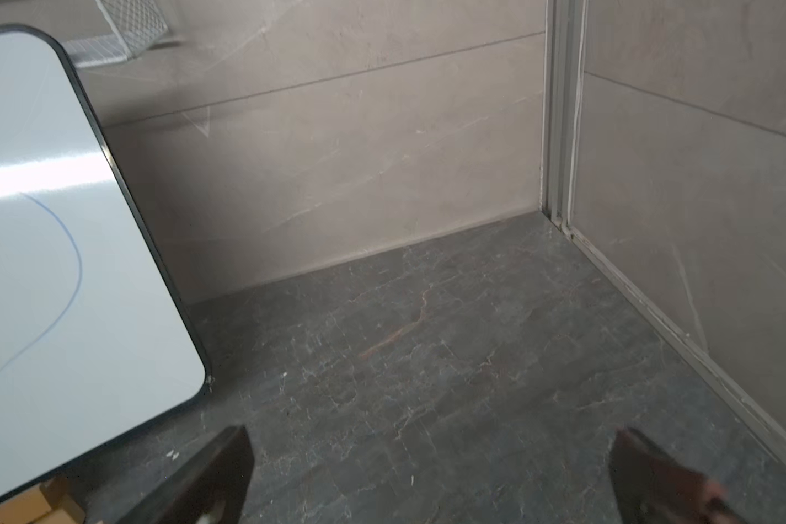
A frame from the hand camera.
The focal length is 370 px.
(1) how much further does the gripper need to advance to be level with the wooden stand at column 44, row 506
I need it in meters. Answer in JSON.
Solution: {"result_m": 0.087}
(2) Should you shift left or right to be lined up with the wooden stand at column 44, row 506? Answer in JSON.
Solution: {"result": "left"}
